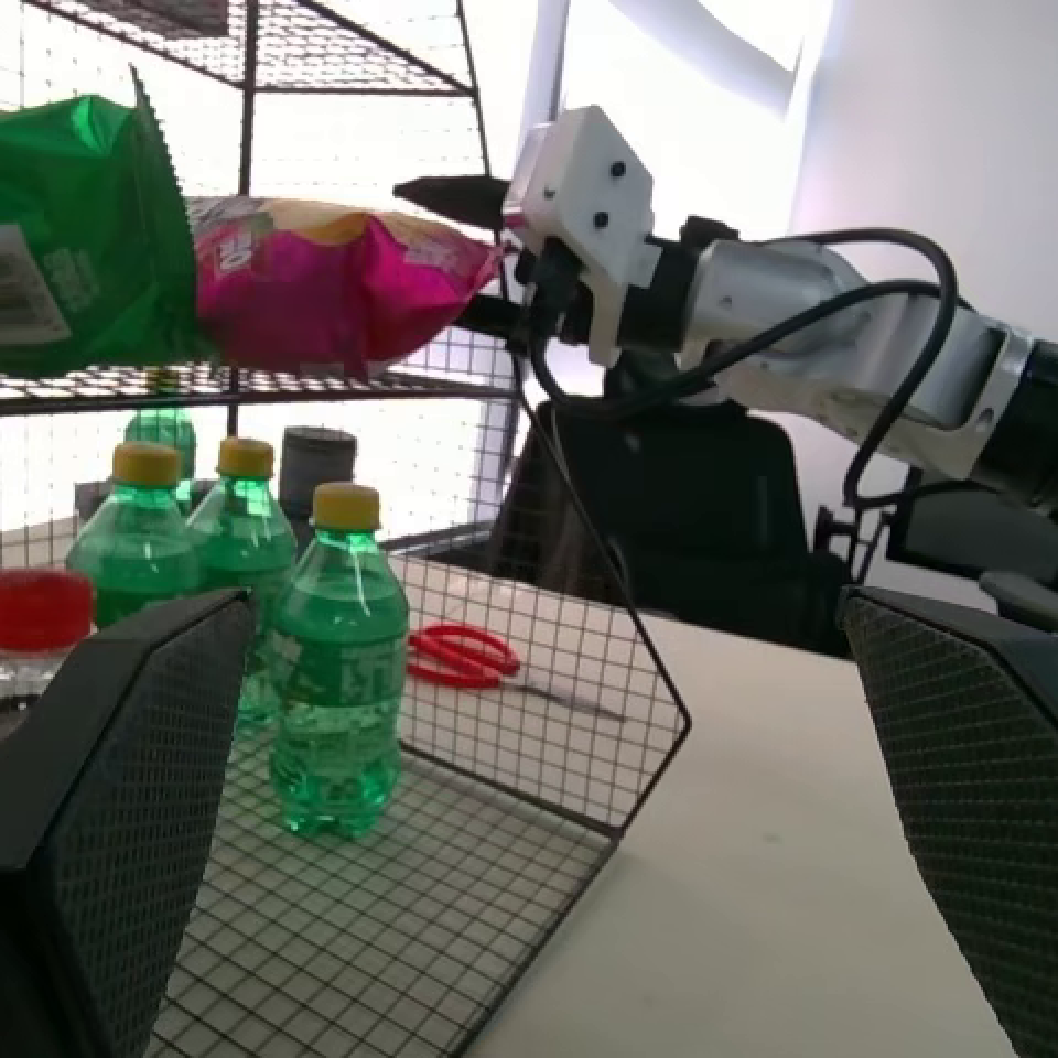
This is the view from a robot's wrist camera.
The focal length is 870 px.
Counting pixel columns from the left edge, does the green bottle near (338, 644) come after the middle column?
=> No
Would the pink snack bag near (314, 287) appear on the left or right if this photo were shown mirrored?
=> Right
